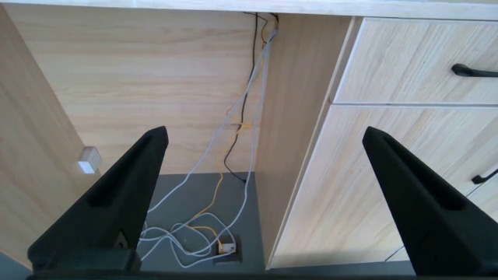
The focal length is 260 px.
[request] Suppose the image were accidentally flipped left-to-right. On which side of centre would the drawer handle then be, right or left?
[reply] left
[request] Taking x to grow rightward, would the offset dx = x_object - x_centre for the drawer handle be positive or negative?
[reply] positive
